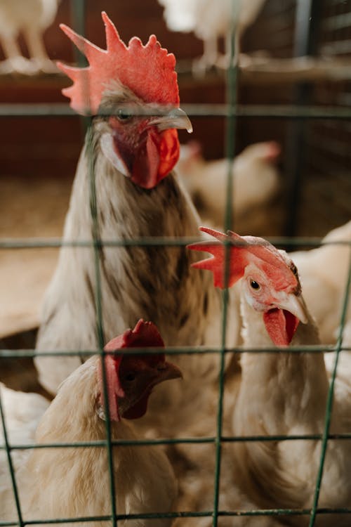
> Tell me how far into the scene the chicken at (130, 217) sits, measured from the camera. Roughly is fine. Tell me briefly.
25 inches.
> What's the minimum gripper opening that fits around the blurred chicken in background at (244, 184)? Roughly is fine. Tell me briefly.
7 inches, roughly.
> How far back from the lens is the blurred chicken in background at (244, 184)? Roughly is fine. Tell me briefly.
Looks like 66 inches.
